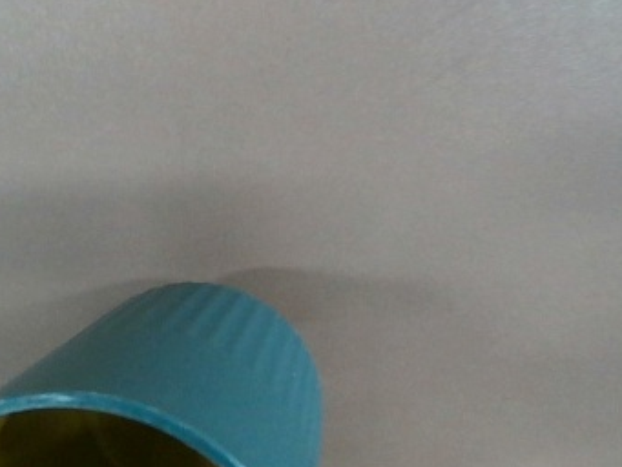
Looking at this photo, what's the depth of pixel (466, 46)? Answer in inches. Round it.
Roughly 9 inches.
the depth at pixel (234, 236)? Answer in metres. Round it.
I'd say 0.24 metres.
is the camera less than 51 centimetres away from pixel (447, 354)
yes
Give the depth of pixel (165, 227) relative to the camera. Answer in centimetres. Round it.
Its depth is about 24 centimetres.
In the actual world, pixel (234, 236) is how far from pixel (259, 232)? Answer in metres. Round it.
Best guess: 0.01 metres.
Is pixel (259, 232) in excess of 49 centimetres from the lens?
no
